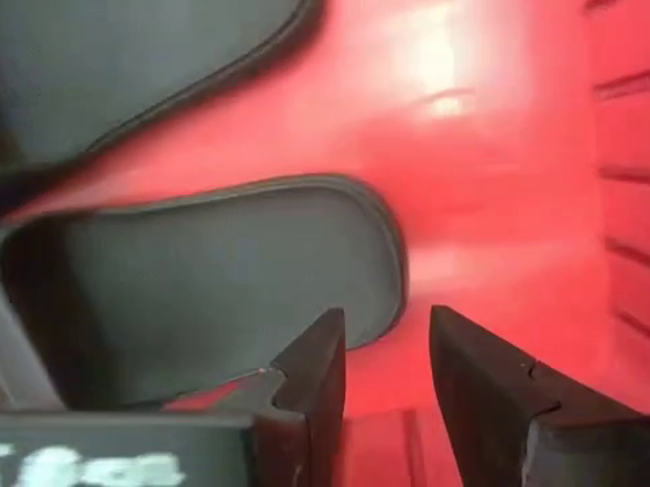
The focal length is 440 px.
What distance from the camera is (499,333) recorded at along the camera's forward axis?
204mm

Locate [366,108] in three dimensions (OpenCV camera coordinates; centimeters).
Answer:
(1.8, -5.8, 19.0)

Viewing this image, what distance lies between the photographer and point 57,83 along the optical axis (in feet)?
0.57

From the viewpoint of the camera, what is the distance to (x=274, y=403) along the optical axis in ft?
0.20

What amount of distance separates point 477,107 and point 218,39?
0.11 metres

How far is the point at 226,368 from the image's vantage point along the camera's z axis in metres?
0.20

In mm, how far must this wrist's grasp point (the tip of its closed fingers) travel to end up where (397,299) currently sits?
88

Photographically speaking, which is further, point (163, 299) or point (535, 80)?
point (163, 299)

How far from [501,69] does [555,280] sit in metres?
0.10

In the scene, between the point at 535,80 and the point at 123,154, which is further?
the point at 123,154

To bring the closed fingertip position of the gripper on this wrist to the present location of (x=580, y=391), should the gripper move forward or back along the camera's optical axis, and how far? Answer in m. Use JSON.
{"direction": "back", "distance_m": 0.046}

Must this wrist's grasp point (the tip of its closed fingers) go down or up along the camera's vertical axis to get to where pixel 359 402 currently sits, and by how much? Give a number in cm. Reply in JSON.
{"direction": "down", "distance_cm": 5.8}

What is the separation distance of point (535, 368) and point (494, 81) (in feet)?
0.48

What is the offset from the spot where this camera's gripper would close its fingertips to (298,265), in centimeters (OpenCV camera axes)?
(-2.7, -1.0, 8.4)

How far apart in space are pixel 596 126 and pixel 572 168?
0.75 inches

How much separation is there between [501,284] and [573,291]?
0.108 feet

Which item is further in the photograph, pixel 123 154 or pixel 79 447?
pixel 123 154

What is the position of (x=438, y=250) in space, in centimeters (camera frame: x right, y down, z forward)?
(5.2, 0.3, 19.9)

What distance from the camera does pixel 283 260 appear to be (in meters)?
0.19

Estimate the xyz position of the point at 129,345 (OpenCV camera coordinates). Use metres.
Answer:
(-0.088, 0.046, 0.203)

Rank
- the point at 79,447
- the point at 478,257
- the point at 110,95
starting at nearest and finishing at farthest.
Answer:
1. the point at 79,447
2. the point at 110,95
3. the point at 478,257

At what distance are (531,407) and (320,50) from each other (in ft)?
0.55

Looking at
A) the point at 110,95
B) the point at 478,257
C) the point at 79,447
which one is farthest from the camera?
the point at 478,257

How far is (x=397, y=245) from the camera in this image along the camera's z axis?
193 mm

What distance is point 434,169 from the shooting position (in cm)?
19.2

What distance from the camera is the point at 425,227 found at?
198mm

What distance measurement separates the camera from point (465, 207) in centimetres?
19.4
